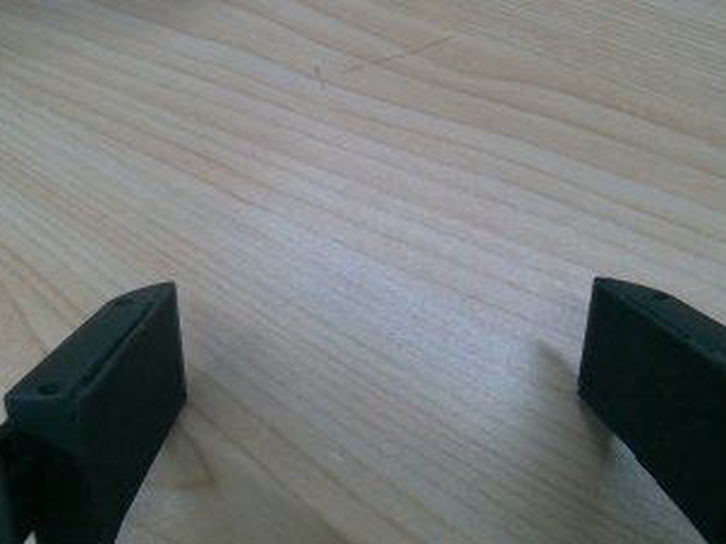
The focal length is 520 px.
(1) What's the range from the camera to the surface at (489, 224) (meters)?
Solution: 0.119 meters
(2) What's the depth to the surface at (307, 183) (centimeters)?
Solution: 12.3 centimeters
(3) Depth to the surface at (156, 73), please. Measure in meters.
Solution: 0.141 meters
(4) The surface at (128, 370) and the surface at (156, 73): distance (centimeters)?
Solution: 10.5 centimeters
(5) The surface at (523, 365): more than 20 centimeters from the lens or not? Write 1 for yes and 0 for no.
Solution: 0
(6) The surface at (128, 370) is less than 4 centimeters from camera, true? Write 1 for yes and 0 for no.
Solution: 0
